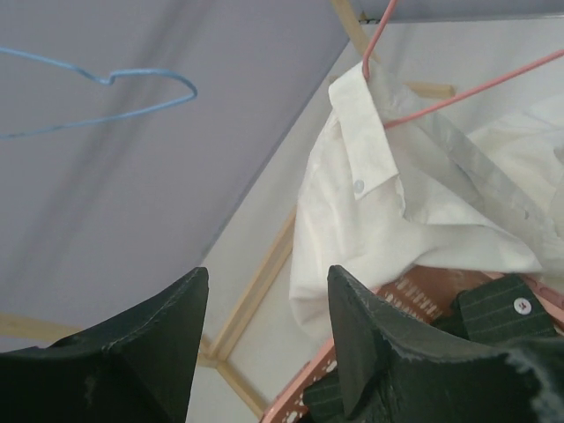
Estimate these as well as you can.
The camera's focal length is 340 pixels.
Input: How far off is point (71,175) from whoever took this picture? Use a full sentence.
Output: From where the picture was taken, point (71,175) is about 22.6 inches away.
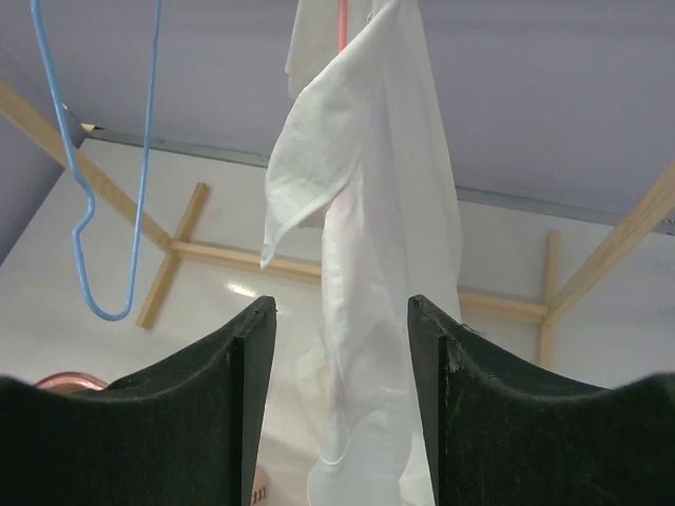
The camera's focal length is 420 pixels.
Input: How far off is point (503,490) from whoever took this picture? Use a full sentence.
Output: From where the picture was taken, point (503,490) is about 2.6 inches away.
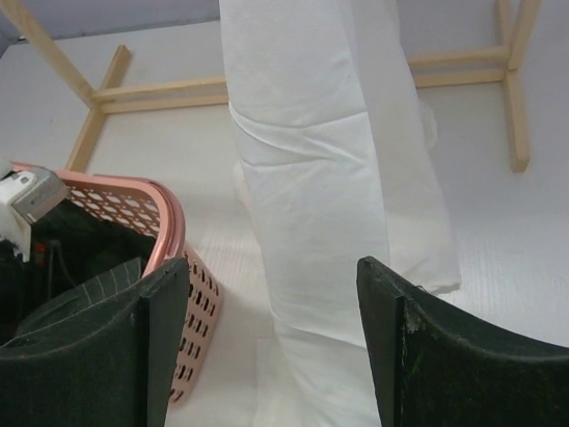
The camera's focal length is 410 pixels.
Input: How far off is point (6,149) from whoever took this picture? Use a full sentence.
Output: From where the picture was taken, point (6,149) is about 26.9 inches away.
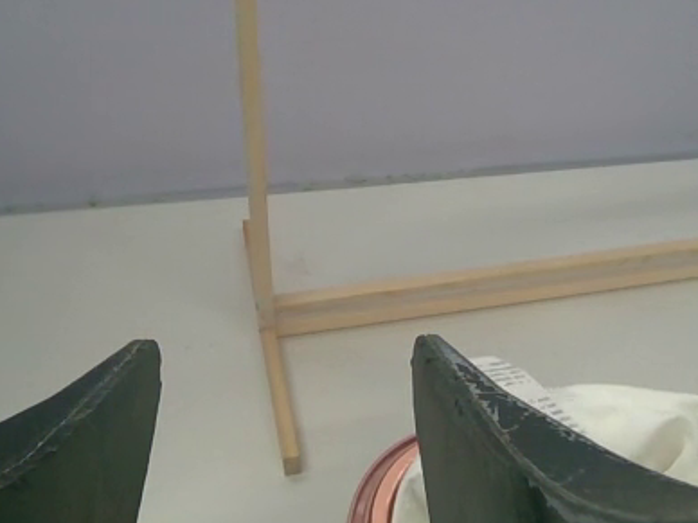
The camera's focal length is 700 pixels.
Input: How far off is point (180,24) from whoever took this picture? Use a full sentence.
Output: From where the picture was taken, point (180,24) is about 26.1 inches away.
